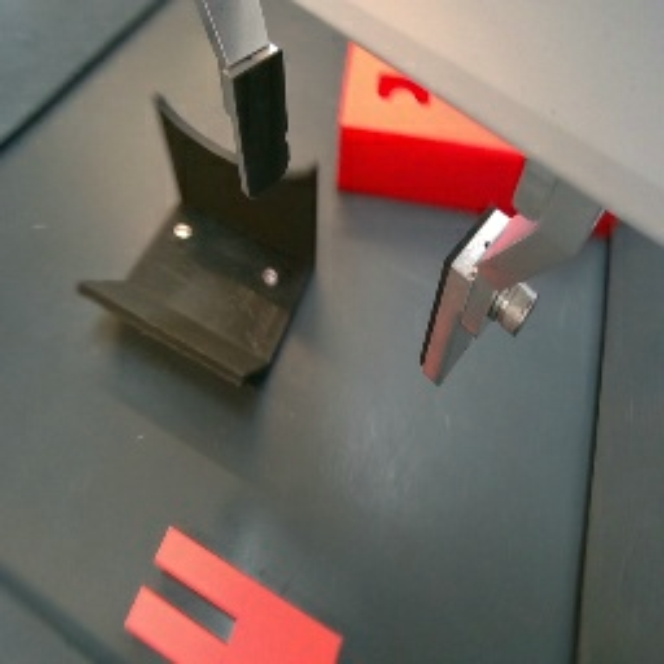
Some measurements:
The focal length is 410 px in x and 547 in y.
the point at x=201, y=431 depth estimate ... 25.3 centimetres
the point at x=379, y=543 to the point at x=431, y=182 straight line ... 21.2 centimetres
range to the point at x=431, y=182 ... 32.6 centimetres
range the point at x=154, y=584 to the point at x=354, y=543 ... 11.0 centimetres
